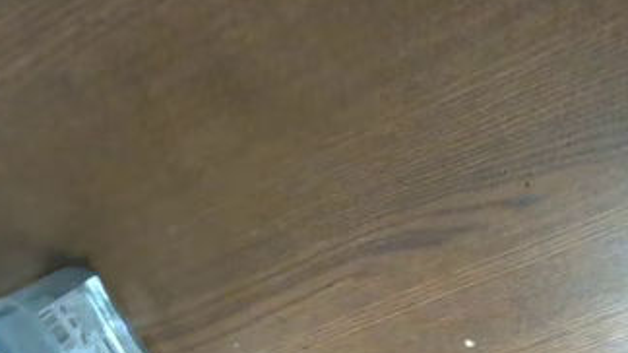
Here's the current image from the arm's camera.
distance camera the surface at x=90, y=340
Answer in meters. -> ~0.327 m
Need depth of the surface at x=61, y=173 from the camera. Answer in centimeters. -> ~35.8 cm
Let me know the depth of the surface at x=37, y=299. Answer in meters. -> ~0.309 m
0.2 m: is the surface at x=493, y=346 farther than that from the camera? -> yes
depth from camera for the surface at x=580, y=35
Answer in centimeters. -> ~29.4 cm
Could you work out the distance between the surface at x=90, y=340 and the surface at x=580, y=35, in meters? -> ~0.286 m
